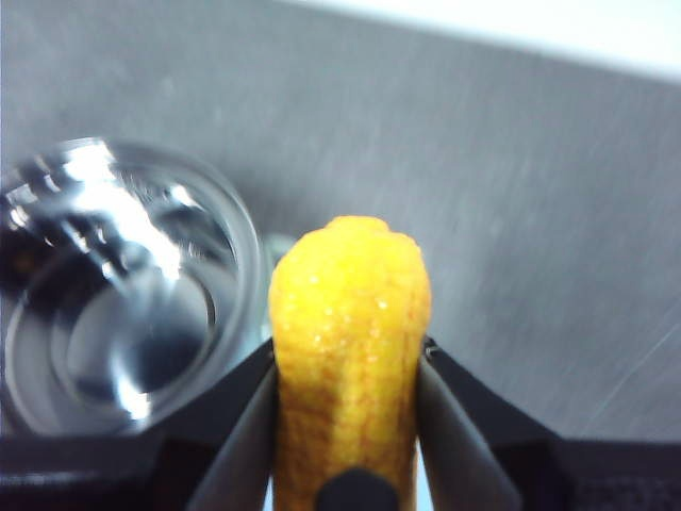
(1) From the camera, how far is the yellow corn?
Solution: 0.100 m
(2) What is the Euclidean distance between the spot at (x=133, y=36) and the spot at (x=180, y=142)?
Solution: 0.198 m
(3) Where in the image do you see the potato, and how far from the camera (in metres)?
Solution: There isn't a potato in this view.
